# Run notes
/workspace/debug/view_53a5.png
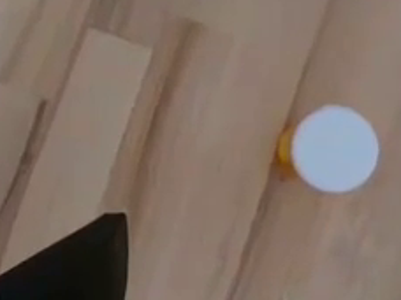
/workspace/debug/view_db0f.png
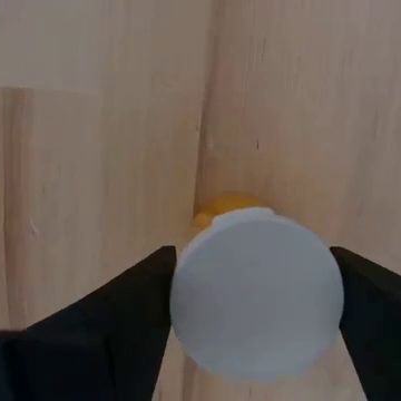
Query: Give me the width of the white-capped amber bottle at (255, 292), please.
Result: I'd estimate 4.3 cm.
